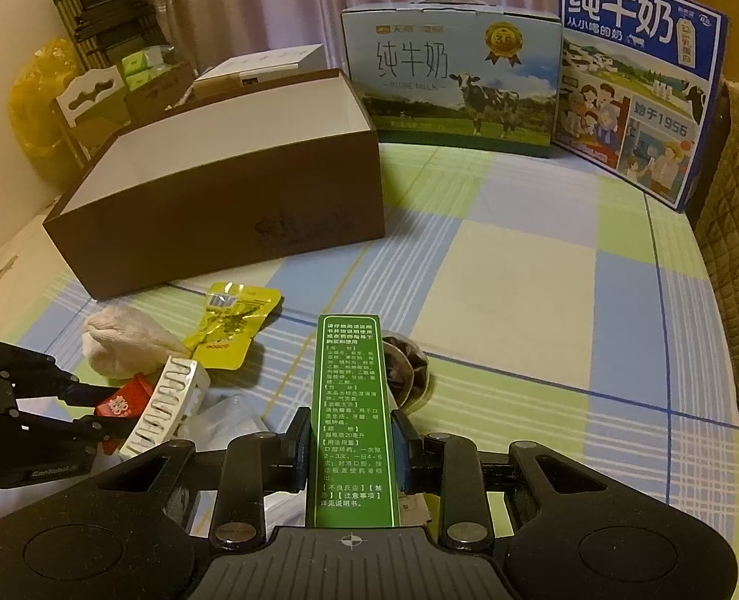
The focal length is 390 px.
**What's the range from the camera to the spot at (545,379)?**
Roughly 0.268 m from the viewpoint.

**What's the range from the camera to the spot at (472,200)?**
Roughly 0.426 m from the viewpoint.

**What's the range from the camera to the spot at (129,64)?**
Roughly 1.089 m from the viewpoint.

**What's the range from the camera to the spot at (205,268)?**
Roughly 0.378 m from the viewpoint.

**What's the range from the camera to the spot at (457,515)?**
Roughly 0.061 m from the viewpoint.

